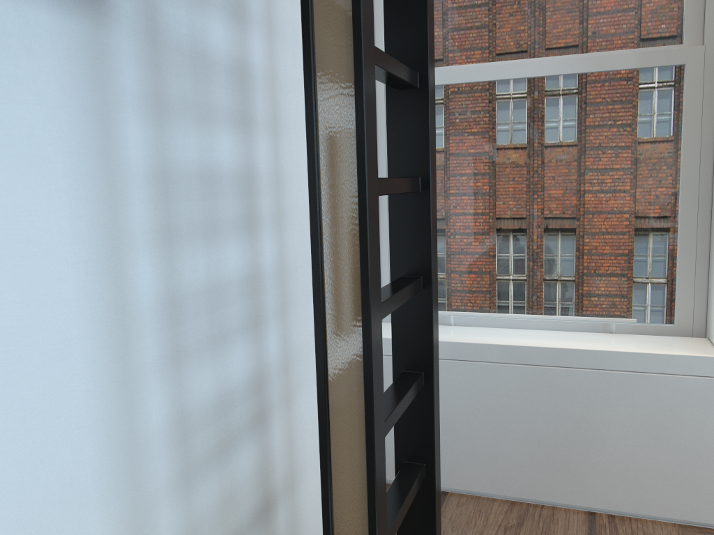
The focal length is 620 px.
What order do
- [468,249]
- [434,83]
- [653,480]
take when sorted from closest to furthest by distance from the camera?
[434,83] → [653,480] → [468,249]

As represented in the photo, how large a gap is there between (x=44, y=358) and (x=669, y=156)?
241 centimetres

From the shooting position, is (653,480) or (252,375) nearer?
(252,375)

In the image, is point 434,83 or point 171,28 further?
point 434,83

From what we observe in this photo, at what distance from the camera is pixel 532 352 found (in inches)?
98.5

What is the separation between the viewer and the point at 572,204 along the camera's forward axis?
2.69 meters

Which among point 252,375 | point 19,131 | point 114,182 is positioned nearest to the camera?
point 19,131

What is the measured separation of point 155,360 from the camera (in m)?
1.41

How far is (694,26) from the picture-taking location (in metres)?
2.47

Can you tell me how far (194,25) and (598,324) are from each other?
2.06 meters

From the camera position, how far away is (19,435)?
3.51 ft

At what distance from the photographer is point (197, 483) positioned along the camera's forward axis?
158 cm

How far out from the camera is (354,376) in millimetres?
1217

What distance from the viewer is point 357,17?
3.63 feet

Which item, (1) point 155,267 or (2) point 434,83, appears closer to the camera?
(1) point 155,267

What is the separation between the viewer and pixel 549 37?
2657 mm

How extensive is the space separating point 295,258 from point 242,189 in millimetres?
404

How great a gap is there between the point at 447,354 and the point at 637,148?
117 centimetres

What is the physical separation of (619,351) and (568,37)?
133cm

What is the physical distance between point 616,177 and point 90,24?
2142 mm

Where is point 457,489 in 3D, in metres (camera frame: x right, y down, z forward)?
(0.44, 0.97, 2.71)

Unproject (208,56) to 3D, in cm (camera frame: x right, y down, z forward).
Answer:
(-38, -54, 159)

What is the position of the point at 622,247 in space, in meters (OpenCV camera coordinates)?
(1.13, -0.08, 2.64)
